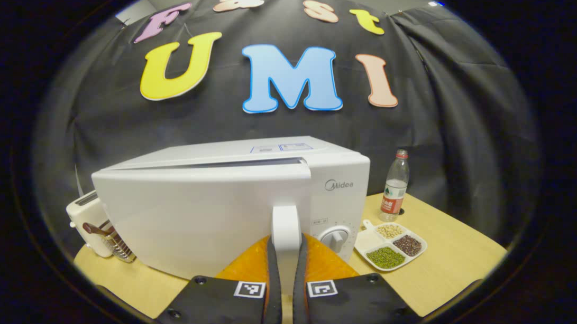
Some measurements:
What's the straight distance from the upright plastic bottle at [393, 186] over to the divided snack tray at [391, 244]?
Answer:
17.6 cm
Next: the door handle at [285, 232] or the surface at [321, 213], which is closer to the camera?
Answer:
the door handle at [285, 232]
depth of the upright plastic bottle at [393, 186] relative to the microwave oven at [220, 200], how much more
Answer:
23.8 cm
